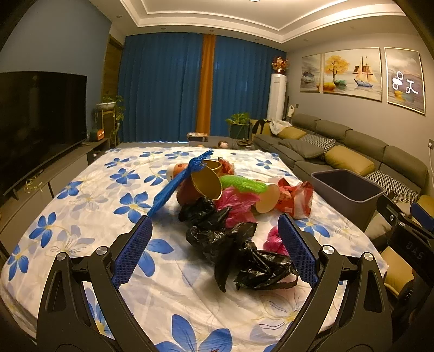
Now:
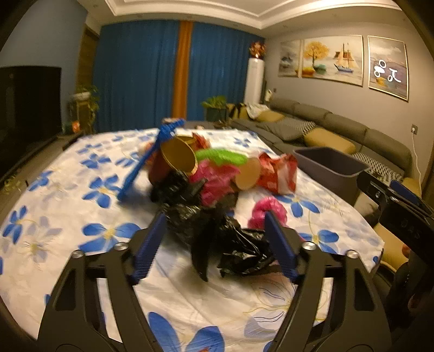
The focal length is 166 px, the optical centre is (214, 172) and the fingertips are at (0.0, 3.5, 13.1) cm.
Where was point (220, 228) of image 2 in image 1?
[240, 250]
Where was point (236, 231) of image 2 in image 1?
[252, 252]
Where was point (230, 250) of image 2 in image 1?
[246, 268]
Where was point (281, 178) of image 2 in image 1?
[297, 203]
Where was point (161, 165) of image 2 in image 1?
[191, 190]
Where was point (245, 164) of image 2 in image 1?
[265, 192]
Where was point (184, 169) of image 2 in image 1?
[211, 197]
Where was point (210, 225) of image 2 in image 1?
[232, 247]
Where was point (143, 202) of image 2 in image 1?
[172, 221]
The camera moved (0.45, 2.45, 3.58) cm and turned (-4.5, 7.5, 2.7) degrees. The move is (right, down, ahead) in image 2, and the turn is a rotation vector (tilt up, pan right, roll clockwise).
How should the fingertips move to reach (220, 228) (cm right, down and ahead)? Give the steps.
Same point in image 1: (240, 250)
Lens distortion: small
With the camera's turn undone = (240, 250) rotated by (4.5, -7.5, -2.7) degrees = (221, 233)
Disparity in y = 233 - 228 = 5 px, too small to triangulate
Depth by eye ~ 18.9 cm
Right of the camera ~ 0.7 cm
Down from the camera ~ 6.7 cm
From the fingertips = (right, down, depth) - fingertips = (0.7, 6.7, 18.9) - (0.0, 3.5, 13.1) = (0.7, 3.2, 5.8) cm
Between the fingers? no
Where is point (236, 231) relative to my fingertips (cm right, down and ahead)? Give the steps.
Same point in image 1: (252, 252)
Lens distortion: too large to triangulate
Depth by eye ~ 18.7 cm
Right of the camera ~ 2.6 cm
Down from the camera ~ 7.0 cm
From the fingertips = (right, down, depth) - fingertips = (2.6, 7.0, 18.7) - (0.0, 3.5, 13.1) = (2.6, 3.5, 5.6) cm
Between the fingers? no
